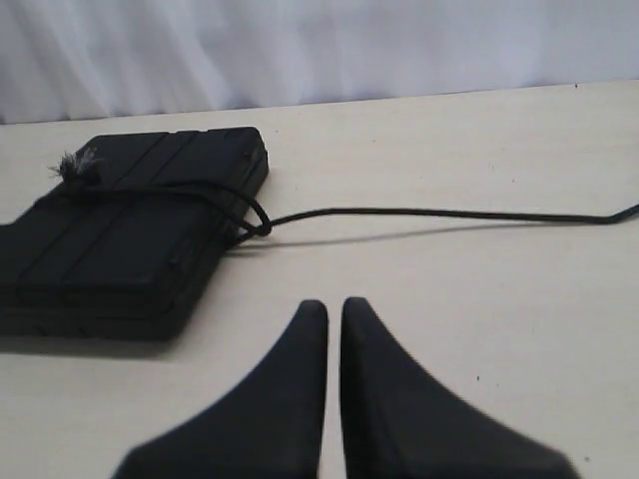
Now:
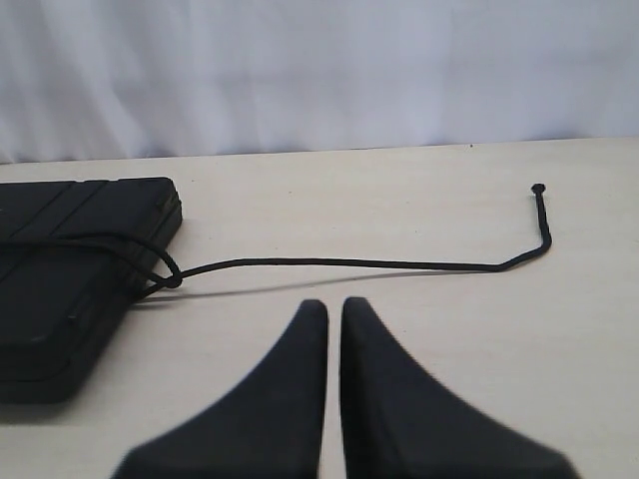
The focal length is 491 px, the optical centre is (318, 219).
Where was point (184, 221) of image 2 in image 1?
[270, 170]
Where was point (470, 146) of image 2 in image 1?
[575, 86]
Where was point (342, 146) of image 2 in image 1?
[430, 91]
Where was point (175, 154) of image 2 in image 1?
[259, 104]
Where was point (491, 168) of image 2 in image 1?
[601, 110]
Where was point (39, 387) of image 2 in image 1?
[147, 325]
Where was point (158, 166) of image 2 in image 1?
[243, 117]
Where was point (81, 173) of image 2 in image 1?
[172, 124]
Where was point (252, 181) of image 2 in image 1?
[335, 130]
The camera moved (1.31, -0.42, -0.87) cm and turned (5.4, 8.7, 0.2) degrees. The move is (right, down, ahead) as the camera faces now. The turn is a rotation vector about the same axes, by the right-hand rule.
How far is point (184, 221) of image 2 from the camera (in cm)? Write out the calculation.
In image 1: (270, 170)
Lens distortion: small
Corrected for the turn = (270, 170) rotated by (-5.4, -8.7, -0.2) degrees = (193, 216)
Parallax in x = 193 - 184 = 9 px, too small to triangulate
Depth ≈ 58.0 cm
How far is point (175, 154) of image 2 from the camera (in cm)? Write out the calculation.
In image 1: (259, 104)
Lens distortion: small
Corrected for the turn = (259, 104) rotated by (-5.4, -8.7, -0.2) degrees = (183, 150)
Parallax in x = 183 - 175 = 8 px, too small to triangulate
Depth ≈ 76.4 cm
